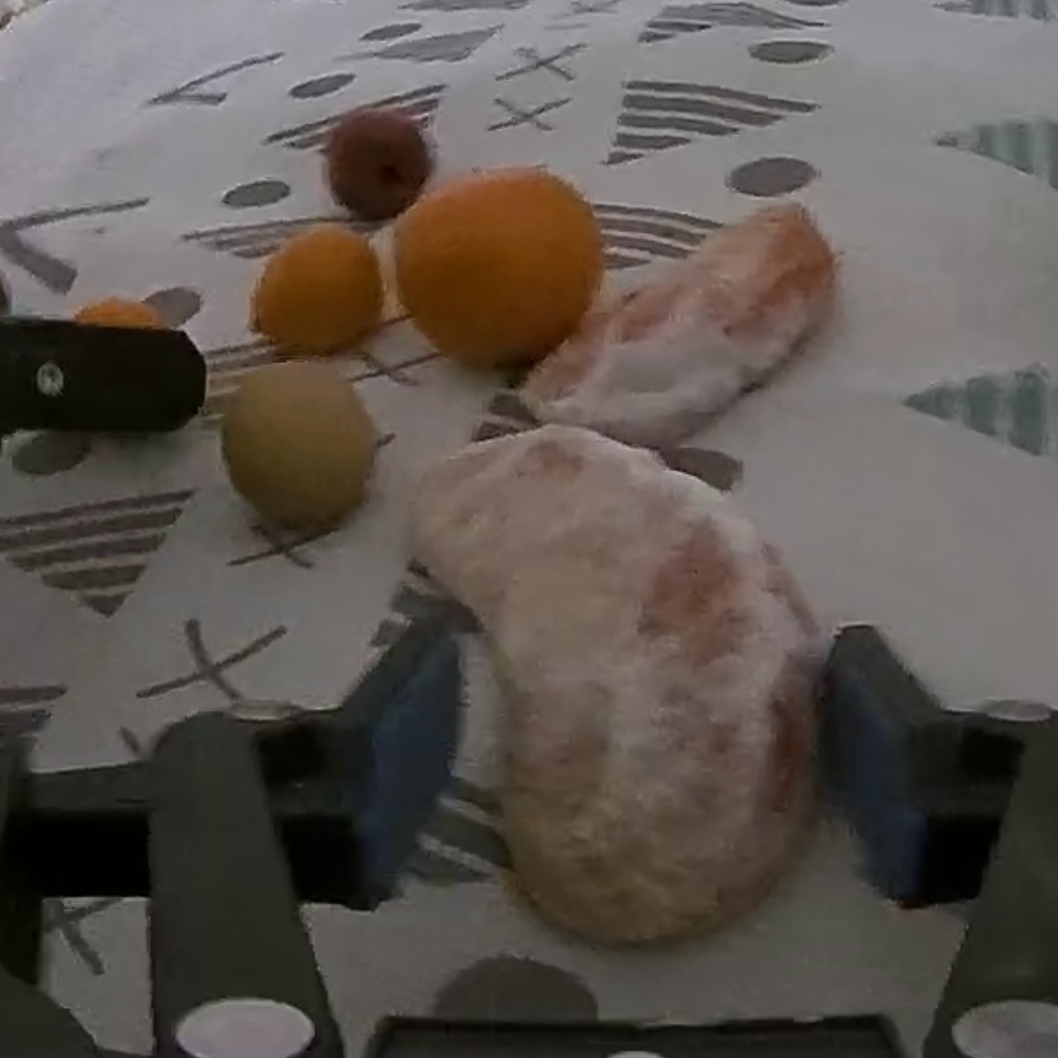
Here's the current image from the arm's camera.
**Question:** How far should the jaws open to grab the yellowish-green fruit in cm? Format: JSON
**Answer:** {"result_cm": 2.6}

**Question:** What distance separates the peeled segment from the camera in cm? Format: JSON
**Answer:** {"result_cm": 12.9}

